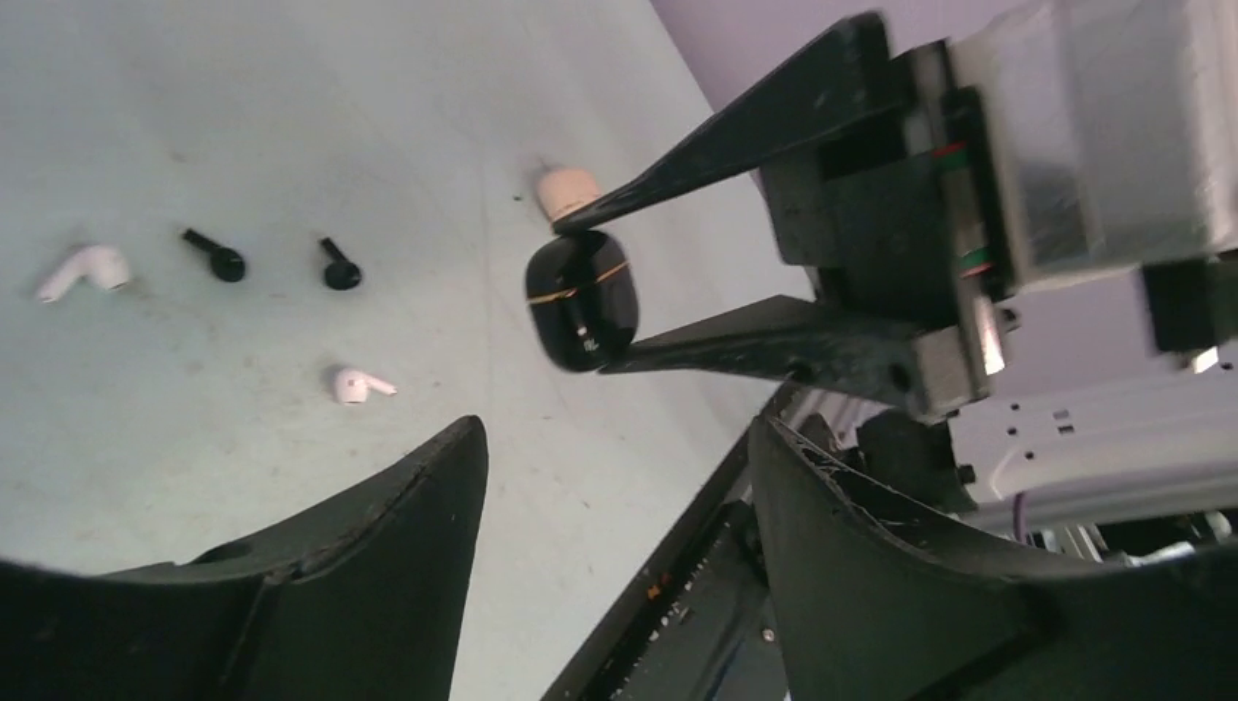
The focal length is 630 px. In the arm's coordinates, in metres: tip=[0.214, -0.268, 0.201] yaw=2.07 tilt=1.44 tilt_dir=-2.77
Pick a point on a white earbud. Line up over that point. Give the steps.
White earbud: pixel (97, 263)
Where the gripper would land: (319, 553)
Gap right in the image: about -0.113 m
Gap up in the image: about 0.094 m
Image right, in the arm's axes = (cos(yaw), sin(yaw)) = (cos(2.07), sin(2.07)) = (-0.479, 0.878)
Image up, in the arm's axes = (-sin(yaw), cos(yaw)) = (-0.878, -0.479)
Move = gap right * image right + gap up * image up = -0.113 * (-0.479, 0.878) + 0.094 * (-0.878, -0.479) = (-0.028, -0.144) m
New position = tip + move = (0.214, -0.268) + (-0.028, -0.144) = (0.186, -0.412) m
Distance to move = sqrt((-0.028)^2 + (-0.144)^2) = 0.147 m
Lined up to begin with (within 0.02 m)? 0.147 >= 0.02, so no
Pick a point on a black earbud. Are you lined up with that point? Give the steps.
Black earbud: pixel (225, 259)
Where the gripper would land: (319, 553)
Gap right in the image: about -0.072 m
Gap up in the image: about 0.118 m
Image right, in the arm's axes = (cos(yaw), sin(yaw)) = (cos(2.07), sin(2.07)) = (-0.479, 0.878)
Image up, in the arm's axes = (-sin(yaw), cos(yaw)) = (-0.878, -0.479)
Move = gap right * image right + gap up * image up = -0.072 * (-0.479, 0.878) + 0.118 * (-0.878, -0.479) = (-0.069, -0.120) m
New position = tip + move = (0.214, -0.268) + (-0.069, -0.120) = (0.145, -0.388) m
Distance to move = sqrt((-0.069)^2 + (-0.120)^2) = 0.138 m
Lined up (within 0.02 m)? 0.138 >= 0.02, so no
